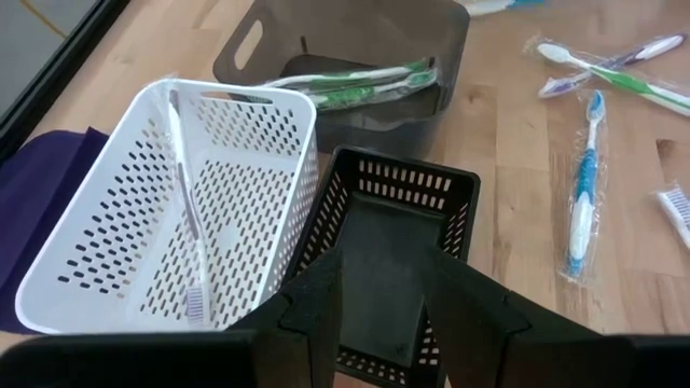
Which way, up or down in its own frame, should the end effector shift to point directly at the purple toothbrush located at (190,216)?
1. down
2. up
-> 1.
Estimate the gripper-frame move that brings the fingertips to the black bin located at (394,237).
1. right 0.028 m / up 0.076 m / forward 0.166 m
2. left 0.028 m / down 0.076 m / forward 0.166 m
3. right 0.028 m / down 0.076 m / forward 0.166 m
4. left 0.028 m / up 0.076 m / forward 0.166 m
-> 3.
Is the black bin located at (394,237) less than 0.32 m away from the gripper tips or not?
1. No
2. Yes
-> 2.
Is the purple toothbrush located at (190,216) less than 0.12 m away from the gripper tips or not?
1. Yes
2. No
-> 2.
